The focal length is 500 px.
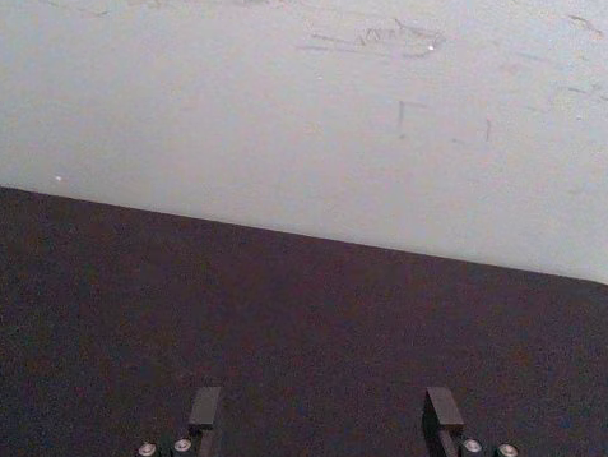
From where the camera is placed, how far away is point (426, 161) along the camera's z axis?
36.6cm

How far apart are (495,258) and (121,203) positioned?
0.303m

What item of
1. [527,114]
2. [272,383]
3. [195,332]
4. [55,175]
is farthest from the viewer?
[55,175]

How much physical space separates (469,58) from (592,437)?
237 millimetres

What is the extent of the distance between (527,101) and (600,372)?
0.182 meters

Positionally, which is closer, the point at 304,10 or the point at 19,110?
the point at 304,10

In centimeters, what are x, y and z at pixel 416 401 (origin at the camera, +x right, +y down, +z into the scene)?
(6.2, 9.5, 27.2)

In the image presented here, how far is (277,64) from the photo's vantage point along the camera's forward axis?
33.9cm

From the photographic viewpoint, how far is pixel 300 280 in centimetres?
34.5

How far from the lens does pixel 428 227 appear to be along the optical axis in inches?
15.45

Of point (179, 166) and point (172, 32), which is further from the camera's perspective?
point (179, 166)

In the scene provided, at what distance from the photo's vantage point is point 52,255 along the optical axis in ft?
1.077

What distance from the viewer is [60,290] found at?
0.301m

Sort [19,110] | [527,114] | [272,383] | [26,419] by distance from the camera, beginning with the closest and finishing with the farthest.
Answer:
[26,419] → [272,383] → [527,114] → [19,110]

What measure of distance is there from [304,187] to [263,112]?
6.3 centimetres

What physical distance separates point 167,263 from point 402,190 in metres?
0.178

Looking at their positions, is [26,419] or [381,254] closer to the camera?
[26,419]

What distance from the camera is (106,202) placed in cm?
40.1

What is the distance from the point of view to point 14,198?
378 mm

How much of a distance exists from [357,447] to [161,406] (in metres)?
0.098

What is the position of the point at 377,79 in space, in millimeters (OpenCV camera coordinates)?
(49, -99, 339)

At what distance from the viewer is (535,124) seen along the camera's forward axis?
34.7 centimetres

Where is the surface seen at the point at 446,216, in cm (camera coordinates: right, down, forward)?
(11.0, -0.9, 38.7)
